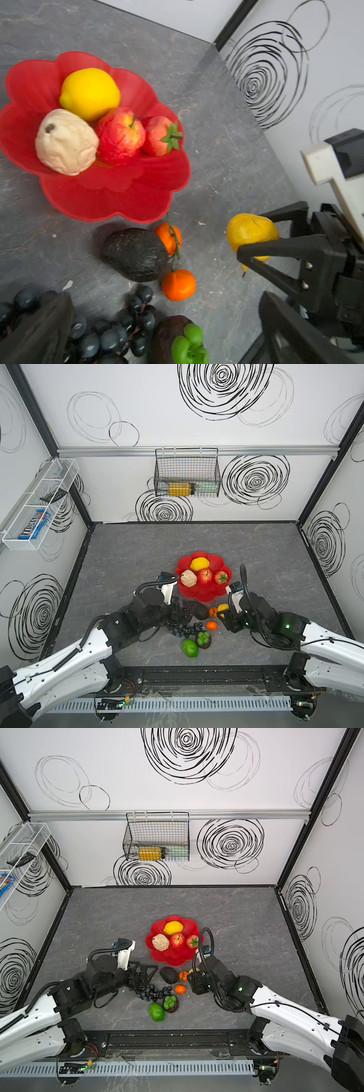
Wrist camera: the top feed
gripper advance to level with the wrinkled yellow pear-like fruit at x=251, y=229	113 mm
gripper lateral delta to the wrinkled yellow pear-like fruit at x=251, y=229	right: 93 mm
